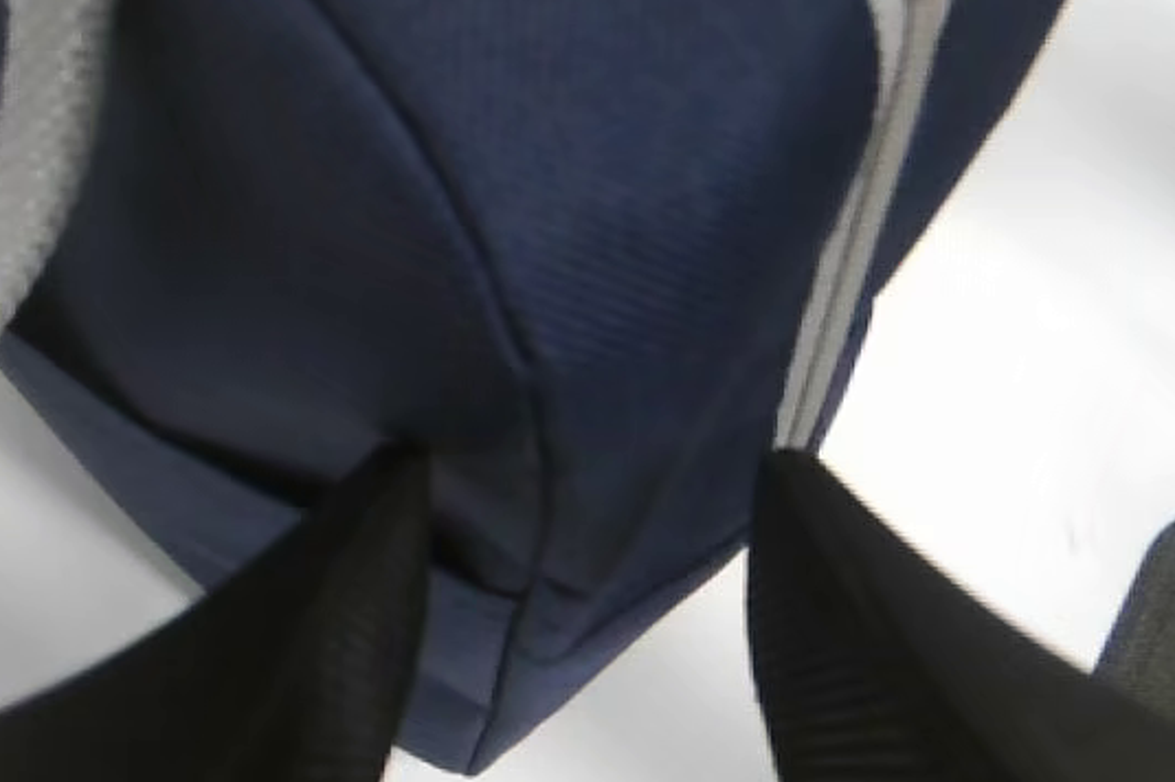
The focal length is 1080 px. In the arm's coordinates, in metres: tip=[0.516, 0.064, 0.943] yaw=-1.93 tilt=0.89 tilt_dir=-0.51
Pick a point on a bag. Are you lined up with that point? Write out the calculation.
Bag: at (359, 47)
Spot straight below the gripper: (462, 770)
Offset right in the picture: about -0.032 m
Offset up in the picture: about 0.031 m
Picture right, in the arm's axes = (cos(yaw), sin(yaw)) = (cos(-1.93), sin(-1.93)) = (-0.352, -0.936)
Picture up, in the arm's axes = (-sin(yaw), cos(yaw)) = (0.936, -0.352)
Move = offset right * picture right + offset up * picture up = -0.032 * (-0.352, -0.936) + 0.031 * (0.936, -0.352) = (0.040, 0.019) m
Goal = tip + move = (0.516, 0.064) + (0.040, 0.019) = (0.556, 0.083) m
Distance to move = sqrt(0.040^2 + 0.019^2) = 0.044 m
Lined up (within 0.02 m)? 0.044 >= 0.02, so no
